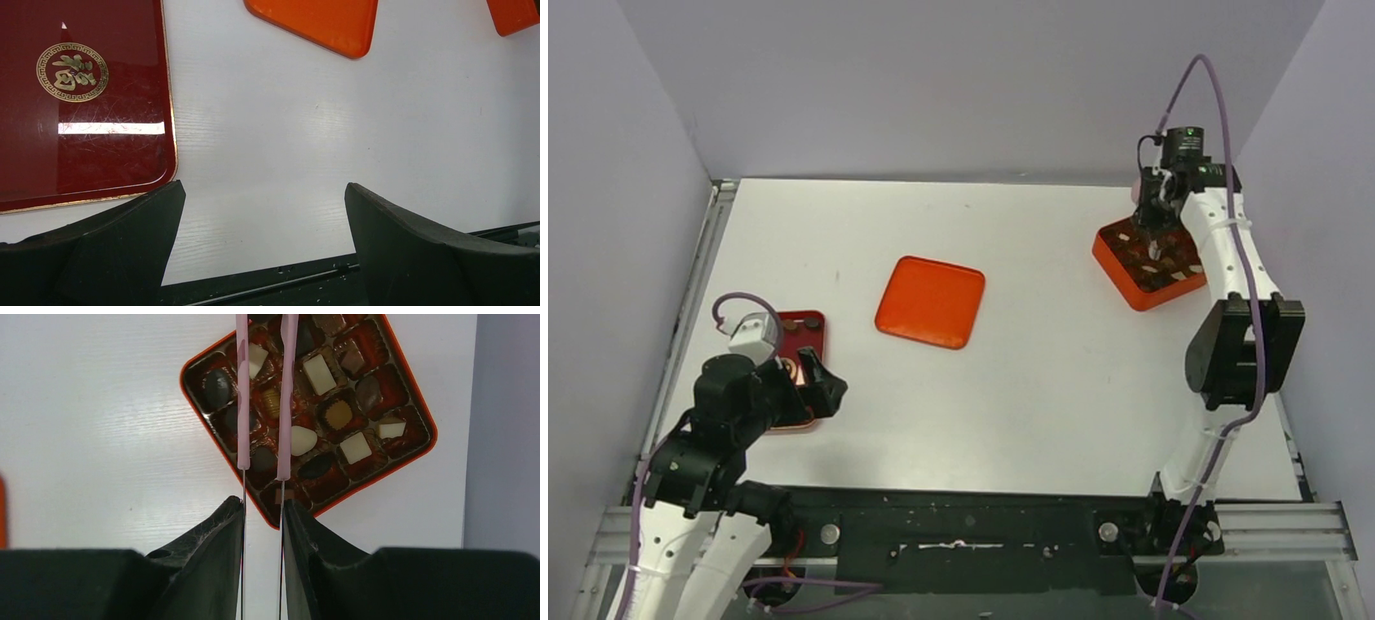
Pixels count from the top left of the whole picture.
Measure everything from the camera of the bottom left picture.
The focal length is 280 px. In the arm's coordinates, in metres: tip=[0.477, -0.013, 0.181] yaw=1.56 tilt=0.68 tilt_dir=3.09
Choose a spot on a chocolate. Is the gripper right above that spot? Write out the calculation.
Chocolate: pixel (319, 374)
Spot straight below the gripper: (259, 457)
Gap right in the picture ≈ 0.058 m
Gap up in the picture ≈ 0.085 m
Picture right, in the arm's axes = (cos(yaw), sin(yaw)) = (cos(1.56), sin(1.56)) = (0.011, 1.000)
Picture up, in the arm's axes = (-sin(yaw), cos(yaw)) = (-1.000, 0.011)
Move = gap right × picture right + gap up × picture up = 0.058 × (0.011, 1.000) + 0.085 × (-1.000, 0.011) = (-0.084, 0.059) m
New position = tip + move = (0.477, -0.013) + (-0.084, 0.059) = (0.393, 0.046) m
Length of the move = √((-0.084)² + 0.059²) = 0.103 m
Lined up (within 0.02 m)? 0.103 ≥ 0.02, so no
